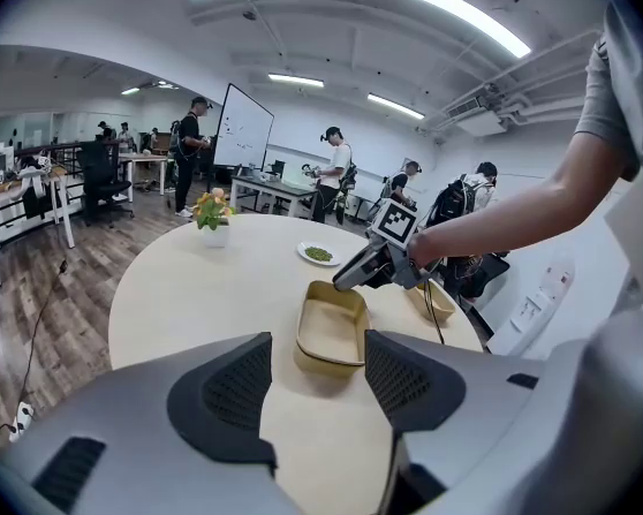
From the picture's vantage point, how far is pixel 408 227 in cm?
27.3

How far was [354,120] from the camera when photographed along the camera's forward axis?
373.7cm

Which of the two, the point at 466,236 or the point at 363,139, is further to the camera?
the point at 363,139

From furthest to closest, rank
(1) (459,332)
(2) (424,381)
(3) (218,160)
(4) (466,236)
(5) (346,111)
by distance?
(5) (346,111), (3) (218,160), (1) (459,332), (4) (466,236), (2) (424,381)

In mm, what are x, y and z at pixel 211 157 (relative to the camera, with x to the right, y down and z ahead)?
(-1206, -1088, 1536)

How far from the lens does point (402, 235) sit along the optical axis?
0.900 ft

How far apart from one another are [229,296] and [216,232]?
19.7 cm

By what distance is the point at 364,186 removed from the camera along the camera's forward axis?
14.327 feet

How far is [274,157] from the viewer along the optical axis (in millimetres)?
4235

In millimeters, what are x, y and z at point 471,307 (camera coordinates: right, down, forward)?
(2166, 744, 2046)

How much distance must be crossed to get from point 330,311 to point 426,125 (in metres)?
5.234

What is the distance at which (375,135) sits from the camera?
385.0 cm

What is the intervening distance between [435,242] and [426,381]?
286 mm

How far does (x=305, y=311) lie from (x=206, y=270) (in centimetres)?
24.2

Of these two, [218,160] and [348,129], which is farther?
[348,129]

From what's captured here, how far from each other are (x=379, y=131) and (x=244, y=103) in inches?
142.73

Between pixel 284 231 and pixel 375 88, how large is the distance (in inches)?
169.94

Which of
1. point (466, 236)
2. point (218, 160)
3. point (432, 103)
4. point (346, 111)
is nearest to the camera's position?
point (466, 236)

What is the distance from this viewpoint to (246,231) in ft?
1.936

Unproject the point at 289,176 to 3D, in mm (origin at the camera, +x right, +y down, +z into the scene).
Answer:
(-421, -1075, 2156)

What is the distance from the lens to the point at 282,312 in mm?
323

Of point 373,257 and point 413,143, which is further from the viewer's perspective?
point 413,143

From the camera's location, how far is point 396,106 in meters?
2.601
